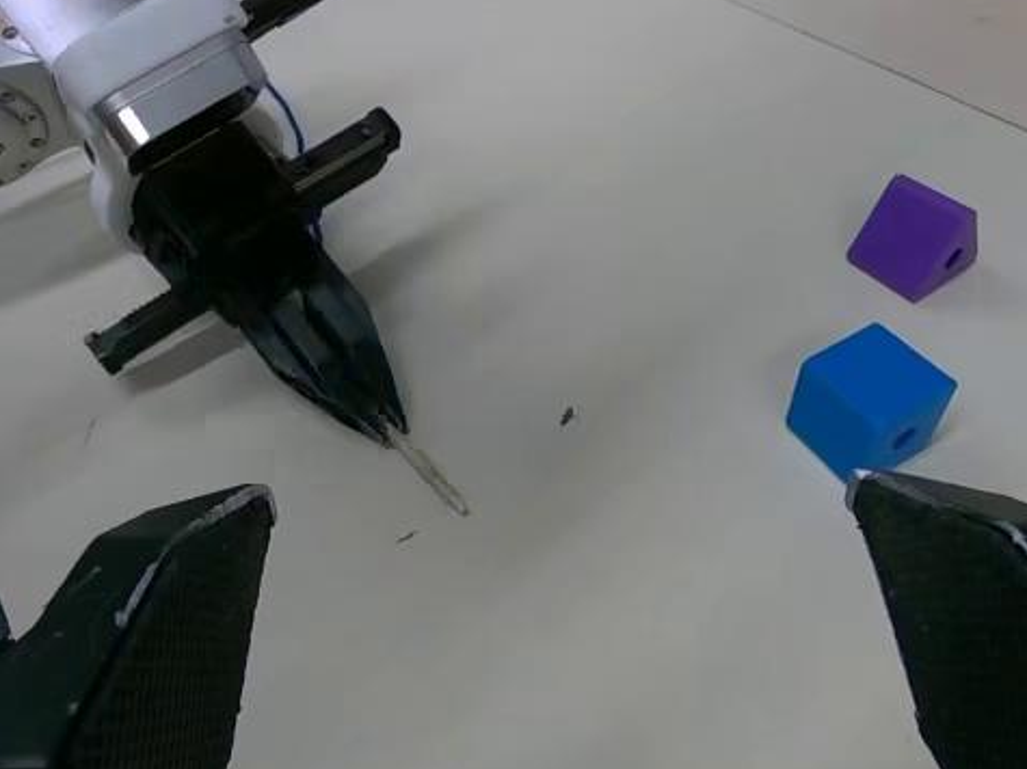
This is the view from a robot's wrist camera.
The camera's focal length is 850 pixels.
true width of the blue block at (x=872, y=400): 3.8 centimeters
